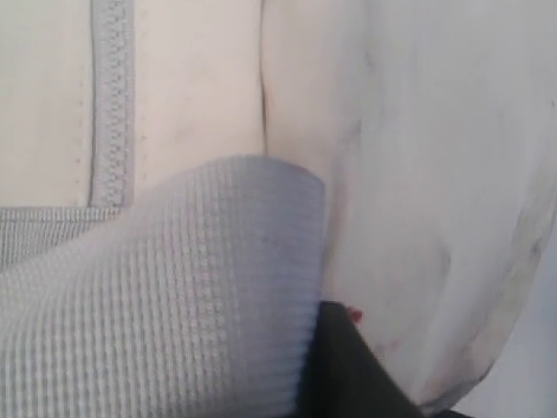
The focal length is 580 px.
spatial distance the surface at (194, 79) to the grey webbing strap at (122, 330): 9.1 centimetres
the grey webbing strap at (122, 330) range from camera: 8.6 centimetres
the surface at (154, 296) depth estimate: 8.9 centimetres
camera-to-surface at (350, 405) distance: 8.0 centimetres
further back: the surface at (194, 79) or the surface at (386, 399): the surface at (194, 79)
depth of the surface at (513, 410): 56.7 centimetres
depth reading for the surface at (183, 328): 8.7 centimetres
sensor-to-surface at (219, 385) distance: 8.4 centimetres
